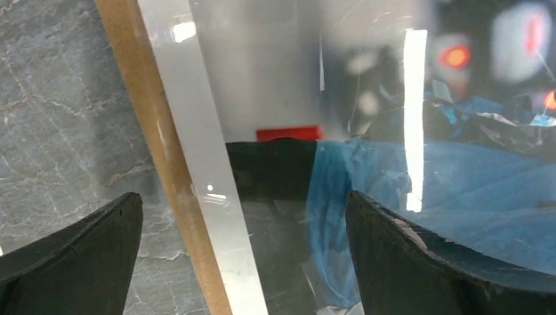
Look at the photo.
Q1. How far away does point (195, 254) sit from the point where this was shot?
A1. 0.163 meters

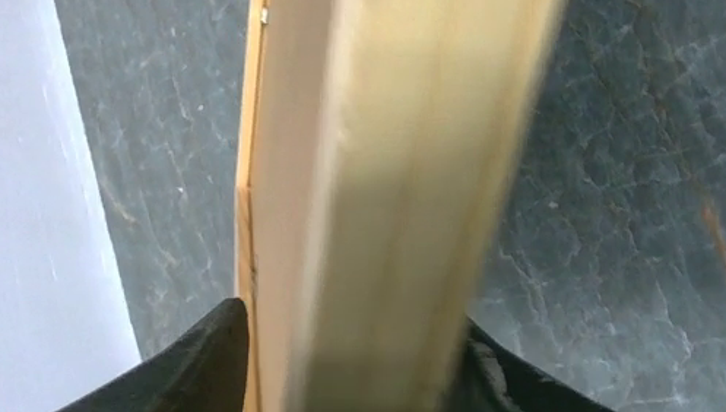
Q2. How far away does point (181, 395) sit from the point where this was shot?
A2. 0.087 meters

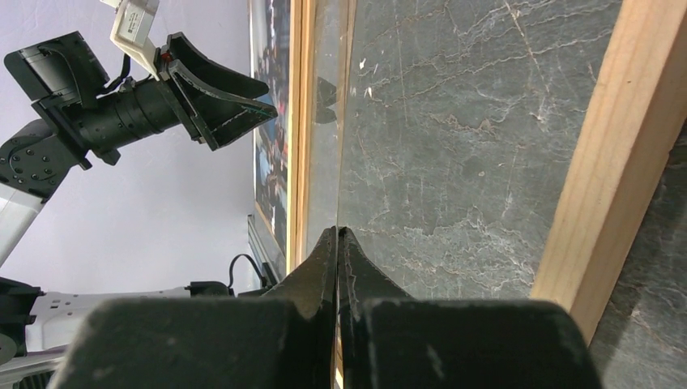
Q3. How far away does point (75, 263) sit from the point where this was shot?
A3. 0.766 meters

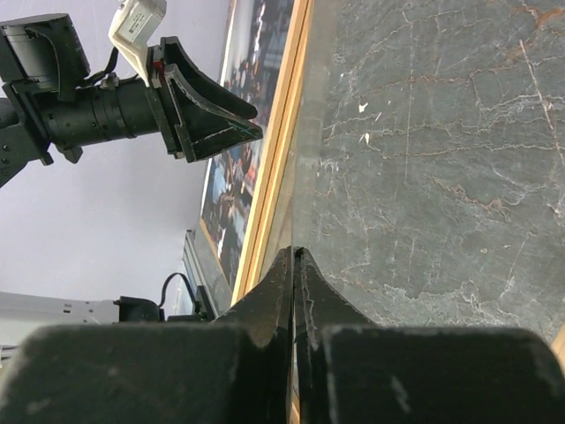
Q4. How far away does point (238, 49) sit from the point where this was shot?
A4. 0.576 meters

